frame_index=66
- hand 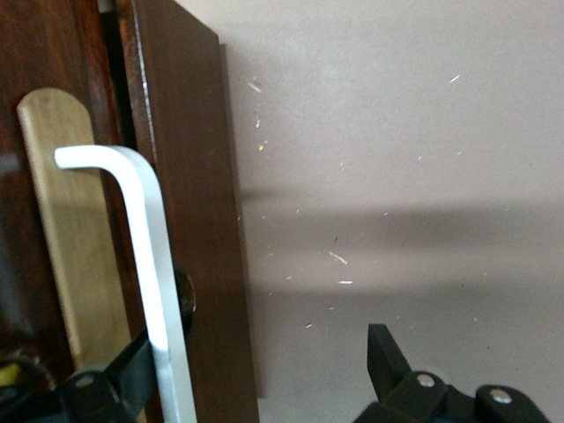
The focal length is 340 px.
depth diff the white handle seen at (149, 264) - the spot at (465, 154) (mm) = -111
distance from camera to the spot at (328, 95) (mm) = 247
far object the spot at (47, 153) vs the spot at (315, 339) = spot at (315, 339)
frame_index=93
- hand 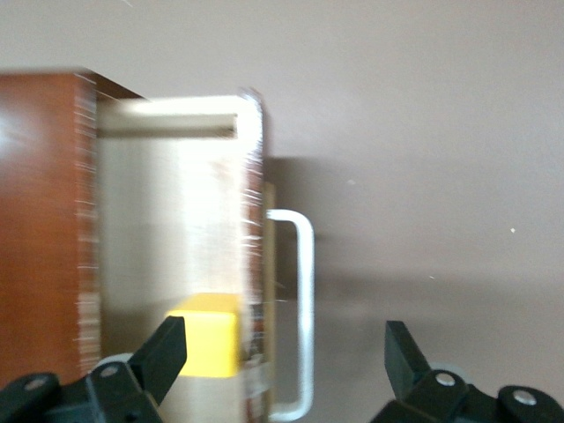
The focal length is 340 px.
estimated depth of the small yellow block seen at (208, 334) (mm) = 247
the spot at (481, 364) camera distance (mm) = 388
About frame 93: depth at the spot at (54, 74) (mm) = 208
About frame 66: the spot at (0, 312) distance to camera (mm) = 105
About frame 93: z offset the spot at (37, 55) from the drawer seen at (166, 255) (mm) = 139
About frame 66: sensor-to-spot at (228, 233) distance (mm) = 251
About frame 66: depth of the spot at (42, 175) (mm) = 116
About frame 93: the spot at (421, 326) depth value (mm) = 394
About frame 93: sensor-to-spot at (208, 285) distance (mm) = 293
